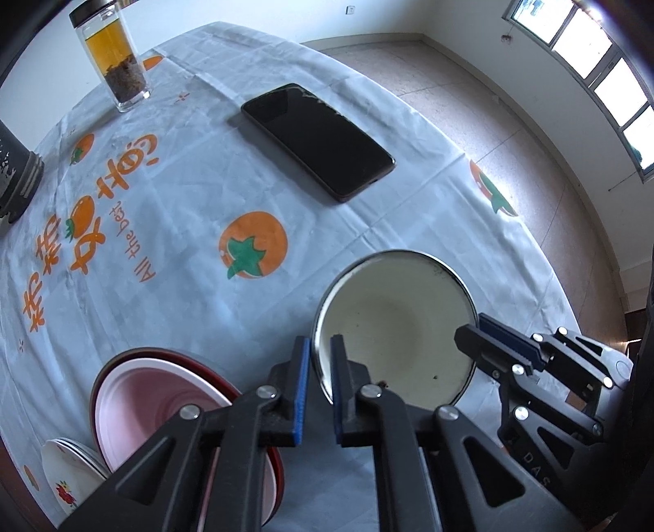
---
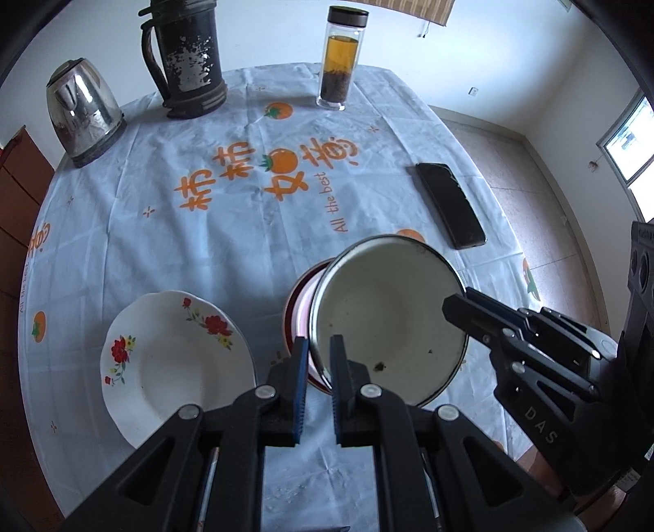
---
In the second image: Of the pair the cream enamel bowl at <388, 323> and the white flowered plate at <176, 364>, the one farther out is the white flowered plate.
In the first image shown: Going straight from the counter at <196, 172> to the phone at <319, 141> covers 4.6 in.
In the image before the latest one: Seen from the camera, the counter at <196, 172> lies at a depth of 7.8 in.
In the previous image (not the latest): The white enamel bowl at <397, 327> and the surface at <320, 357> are 2.5 in apart.
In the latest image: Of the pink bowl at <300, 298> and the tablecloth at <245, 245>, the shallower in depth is the pink bowl.
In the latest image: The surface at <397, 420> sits 2.5 in from the camera.
